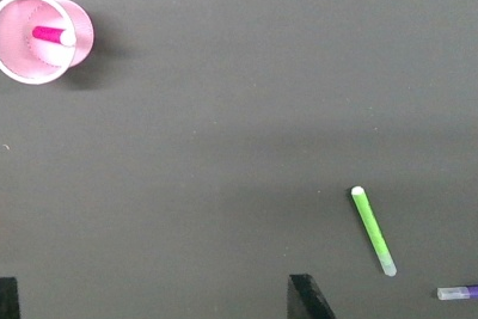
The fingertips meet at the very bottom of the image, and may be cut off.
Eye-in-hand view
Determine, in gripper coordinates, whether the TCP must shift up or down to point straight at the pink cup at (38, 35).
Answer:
Up
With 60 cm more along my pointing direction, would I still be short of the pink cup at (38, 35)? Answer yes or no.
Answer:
No
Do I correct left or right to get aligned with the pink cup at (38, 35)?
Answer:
Left
